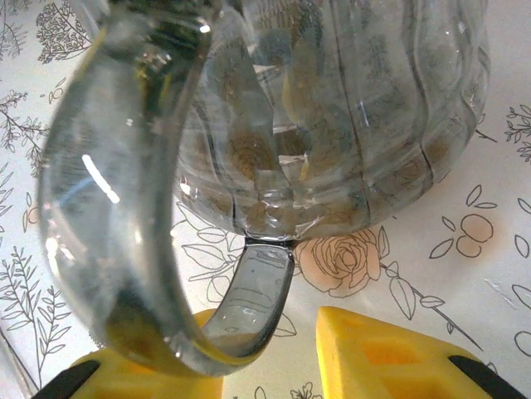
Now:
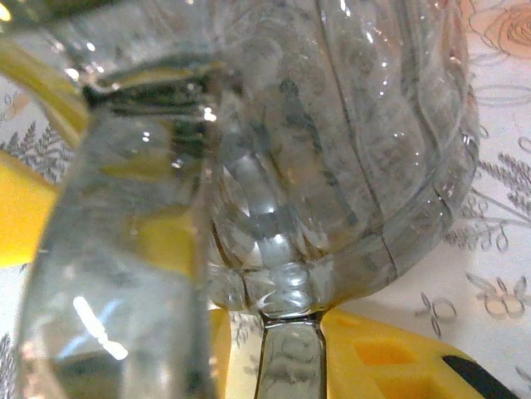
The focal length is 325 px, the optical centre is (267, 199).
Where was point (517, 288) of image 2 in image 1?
out of view
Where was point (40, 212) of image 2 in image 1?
out of view
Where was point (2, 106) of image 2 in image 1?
out of view
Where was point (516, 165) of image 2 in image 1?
out of view
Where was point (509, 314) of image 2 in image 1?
out of view
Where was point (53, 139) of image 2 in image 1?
out of view
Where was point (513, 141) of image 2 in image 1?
out of view
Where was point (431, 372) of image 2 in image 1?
on the gripper
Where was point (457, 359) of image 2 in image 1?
on the gripper
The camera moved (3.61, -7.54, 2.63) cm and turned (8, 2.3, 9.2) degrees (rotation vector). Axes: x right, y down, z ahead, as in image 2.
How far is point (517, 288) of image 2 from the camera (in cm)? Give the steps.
Match in image 1: out of view, so can't triangulate
Estimated depth: about 8.6 cm
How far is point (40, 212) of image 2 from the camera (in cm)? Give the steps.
Match in image 1: out of view, so can't triangulate
Estimated depth: about 7.4 cm
